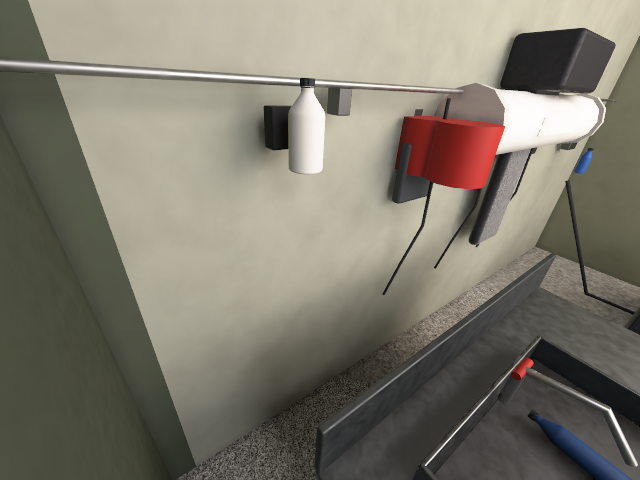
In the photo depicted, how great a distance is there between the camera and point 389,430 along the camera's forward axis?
1.017 m

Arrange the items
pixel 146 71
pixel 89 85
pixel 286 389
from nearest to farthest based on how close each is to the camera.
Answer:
pixel 146 71
pixel 89 85
pixel 286 389

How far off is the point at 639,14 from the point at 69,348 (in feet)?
15.610

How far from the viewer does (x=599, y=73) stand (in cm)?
170.9

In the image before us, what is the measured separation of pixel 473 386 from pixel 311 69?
143.4 centimetres

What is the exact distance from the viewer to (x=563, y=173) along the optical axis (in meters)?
3.391

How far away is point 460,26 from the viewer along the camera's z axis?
133.6 centimetres

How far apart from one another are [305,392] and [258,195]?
5.056 ft

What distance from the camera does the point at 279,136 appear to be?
2.938ft

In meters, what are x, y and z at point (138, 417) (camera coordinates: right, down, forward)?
(-0.731, 0.715, 1.113)

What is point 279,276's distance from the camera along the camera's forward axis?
133.8 centimetres

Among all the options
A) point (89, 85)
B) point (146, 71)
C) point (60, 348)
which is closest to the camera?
point (60, 348)

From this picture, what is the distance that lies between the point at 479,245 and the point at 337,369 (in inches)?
72.60

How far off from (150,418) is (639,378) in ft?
7.300

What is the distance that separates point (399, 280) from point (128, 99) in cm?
186.6

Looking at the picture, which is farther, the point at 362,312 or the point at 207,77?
the point at 362,312

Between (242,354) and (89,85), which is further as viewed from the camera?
(242,354)

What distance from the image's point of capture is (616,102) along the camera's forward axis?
312.3 cm

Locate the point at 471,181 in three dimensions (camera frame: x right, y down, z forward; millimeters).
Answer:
(670, -259, 1222)

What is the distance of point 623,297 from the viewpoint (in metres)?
3.154

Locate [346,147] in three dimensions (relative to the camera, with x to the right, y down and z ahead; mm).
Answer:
(119, -416, 1242)

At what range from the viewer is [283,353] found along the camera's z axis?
161.9 cm

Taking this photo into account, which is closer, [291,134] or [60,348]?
[60,348]
